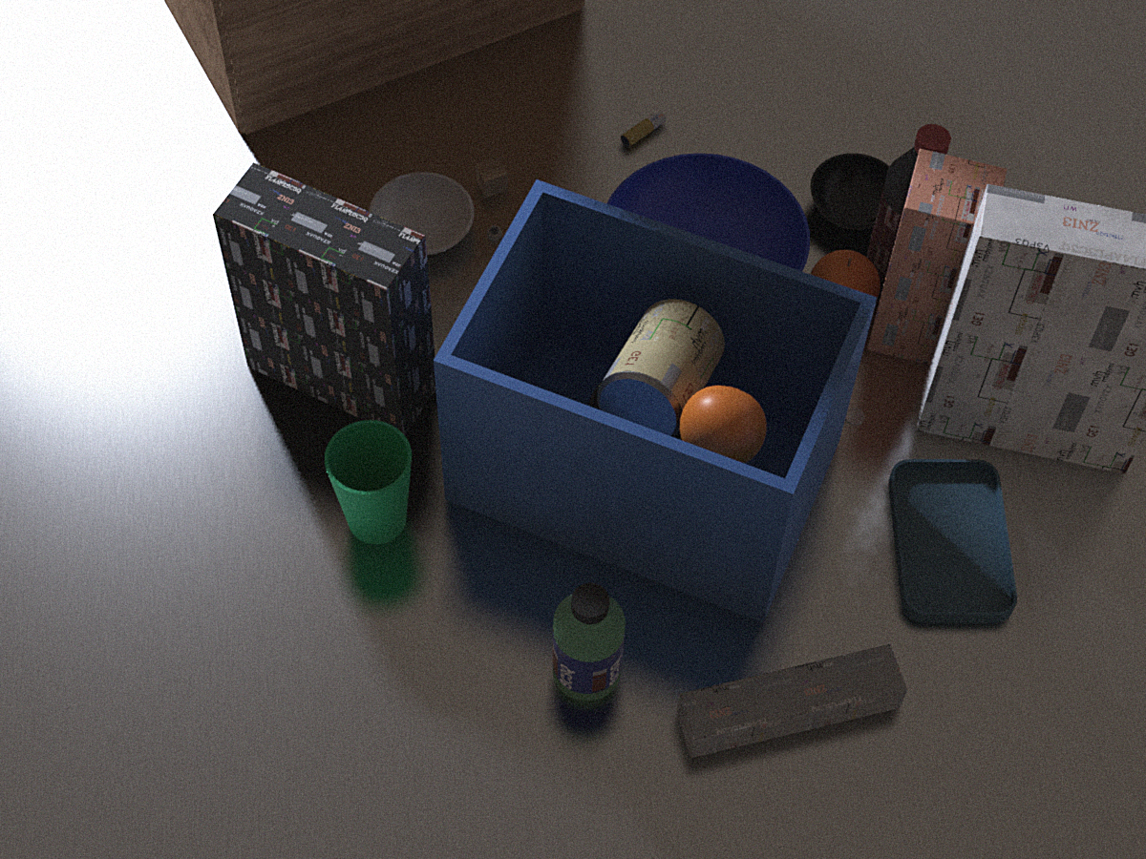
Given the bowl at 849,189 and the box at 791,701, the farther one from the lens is the bowl.
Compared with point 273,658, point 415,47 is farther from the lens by 0.3 m.
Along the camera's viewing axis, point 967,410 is 1.7 m out.
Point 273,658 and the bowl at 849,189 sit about 0.7 m from each other.
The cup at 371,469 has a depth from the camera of 1.6 m.
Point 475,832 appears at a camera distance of 1.5 m.
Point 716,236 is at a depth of 1.8 m.
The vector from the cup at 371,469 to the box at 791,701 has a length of 0.4 m.
